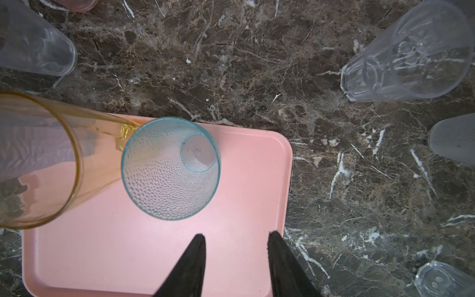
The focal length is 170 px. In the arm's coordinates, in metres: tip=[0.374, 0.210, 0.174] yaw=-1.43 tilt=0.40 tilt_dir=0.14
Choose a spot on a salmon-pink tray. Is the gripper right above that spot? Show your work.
Salmon-pink tray: at (106, 251)
Going straight down, the gripper lands at: (235, 175)
Error right in the picture ≈ -0.198 m
Error up in the picture ≈ -0.109 m
Picture right, in the arm's axes = (cos(yaw), sin(yaw)) = (cos(-1.43), sin(-1.43)) = (0.140, -0.990)
Picture up, in the arm's axes = (-sin(yaw), cos(yaw)) = (0.990, 0.140)
Move = error right × picture right + error up × picture up = -0.198 × (0.140, -0.990) + (-0.109) × (0.990, 0.140) = (-0.136, 0.181) m
Target = tip + move = (0.374, 0.210) + (-0.136, 0.181) = (0.238, 0.391) m
Distance to move = √((-0.136)² + 0.181²) = 0.226 m
Lined up (within 0.02 m)? 0.226 ≥ 0.02, so no
